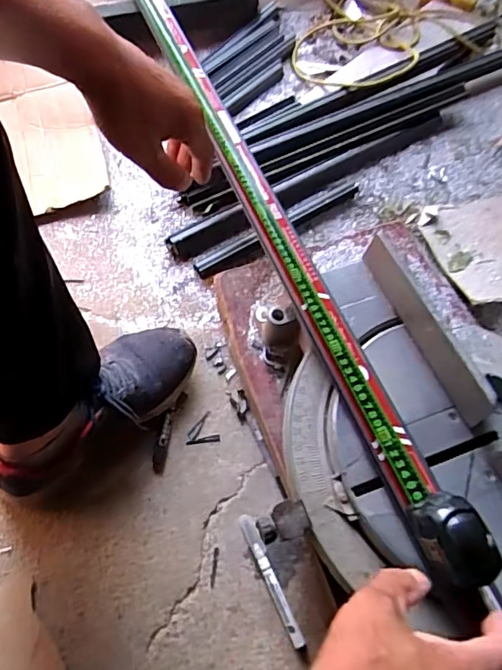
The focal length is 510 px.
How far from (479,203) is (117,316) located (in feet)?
1.962

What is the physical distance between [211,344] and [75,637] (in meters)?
0.355

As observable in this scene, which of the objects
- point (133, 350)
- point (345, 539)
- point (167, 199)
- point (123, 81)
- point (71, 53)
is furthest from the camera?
point (167, 199)

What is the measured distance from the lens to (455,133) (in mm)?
895

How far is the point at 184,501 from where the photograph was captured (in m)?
0.660

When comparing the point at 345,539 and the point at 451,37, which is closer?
the point at 345,539

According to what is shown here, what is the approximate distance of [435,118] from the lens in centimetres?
88.4

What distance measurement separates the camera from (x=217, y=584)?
2.086 feet

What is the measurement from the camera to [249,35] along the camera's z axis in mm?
916

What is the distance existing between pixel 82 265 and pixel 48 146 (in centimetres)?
23.8

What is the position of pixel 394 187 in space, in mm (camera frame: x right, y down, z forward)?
(236, -249, 847)

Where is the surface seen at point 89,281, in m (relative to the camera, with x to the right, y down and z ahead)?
(-0.245, -0.083, 0.748)

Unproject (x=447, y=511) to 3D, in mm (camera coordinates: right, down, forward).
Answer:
(163, 141, 501)

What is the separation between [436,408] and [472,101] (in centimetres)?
61.9

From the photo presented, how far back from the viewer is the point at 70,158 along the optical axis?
79.2 centimetres

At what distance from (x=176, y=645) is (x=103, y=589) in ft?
0.309

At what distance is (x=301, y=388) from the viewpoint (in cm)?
62.5

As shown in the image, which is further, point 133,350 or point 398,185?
point 398,185

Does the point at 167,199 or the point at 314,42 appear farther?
the point at 314,42

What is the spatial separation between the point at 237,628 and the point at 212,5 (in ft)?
3.215

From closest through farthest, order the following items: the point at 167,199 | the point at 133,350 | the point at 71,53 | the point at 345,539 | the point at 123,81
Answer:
the point at 71,53 < the point at 123,81 < the point at 345,539 < the point at 133,350 < the point at 167,199

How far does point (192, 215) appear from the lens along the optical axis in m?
0.792

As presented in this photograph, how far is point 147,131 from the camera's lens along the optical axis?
0.372m
